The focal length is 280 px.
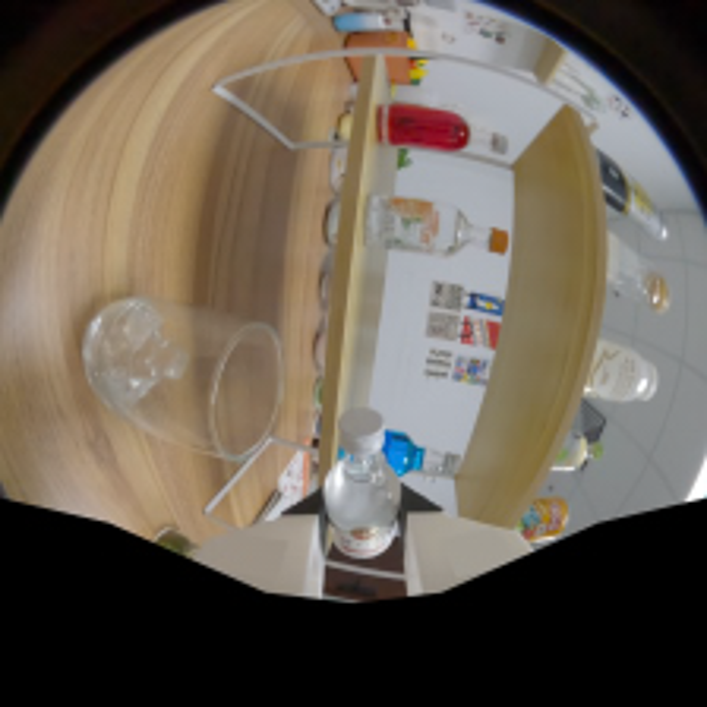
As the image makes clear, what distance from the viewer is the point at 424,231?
0.153 metres

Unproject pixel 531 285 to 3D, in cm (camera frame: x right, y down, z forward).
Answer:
(18.1, -7.1, 23.2)

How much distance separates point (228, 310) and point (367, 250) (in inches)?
7.10

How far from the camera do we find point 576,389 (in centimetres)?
14.0

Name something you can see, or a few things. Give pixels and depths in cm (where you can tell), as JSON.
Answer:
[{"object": "wooden tabletop", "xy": [143, 206], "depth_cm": 13.5}, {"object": "orange cap", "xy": [500, 241], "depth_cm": 15.4}, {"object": "small clear bottle", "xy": [361, 503]}, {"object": "red bottle", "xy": [424, 127], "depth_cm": 13.7}, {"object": "printed carton", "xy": [465, 336], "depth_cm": 188.9}, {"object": "clear drinking glass", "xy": [187, 377]}]

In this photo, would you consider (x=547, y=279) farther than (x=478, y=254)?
No

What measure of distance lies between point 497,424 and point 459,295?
5.664 ft

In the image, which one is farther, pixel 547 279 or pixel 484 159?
pixel 484 159

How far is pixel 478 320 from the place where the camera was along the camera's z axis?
6.031 feet

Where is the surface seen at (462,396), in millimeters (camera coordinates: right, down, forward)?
(841, 315, 2008)

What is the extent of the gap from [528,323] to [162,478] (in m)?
0.392

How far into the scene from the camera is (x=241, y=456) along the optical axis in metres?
0.108

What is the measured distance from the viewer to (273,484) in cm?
48.7

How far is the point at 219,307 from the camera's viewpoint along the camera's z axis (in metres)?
0.269

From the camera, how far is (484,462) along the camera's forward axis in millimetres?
287

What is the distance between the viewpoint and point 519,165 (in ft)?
0.767

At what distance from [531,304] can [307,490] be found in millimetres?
750
